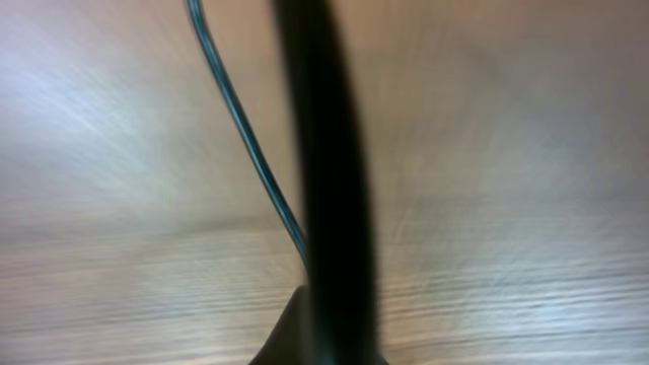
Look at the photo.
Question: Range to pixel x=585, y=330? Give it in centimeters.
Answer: 18.2

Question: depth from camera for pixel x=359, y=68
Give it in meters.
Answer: 0.164

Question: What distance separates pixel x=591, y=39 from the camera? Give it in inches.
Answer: 6.4

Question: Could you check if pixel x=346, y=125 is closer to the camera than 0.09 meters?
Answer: no

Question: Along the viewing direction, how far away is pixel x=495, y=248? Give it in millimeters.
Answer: 176

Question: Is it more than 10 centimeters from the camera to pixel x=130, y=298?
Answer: yes

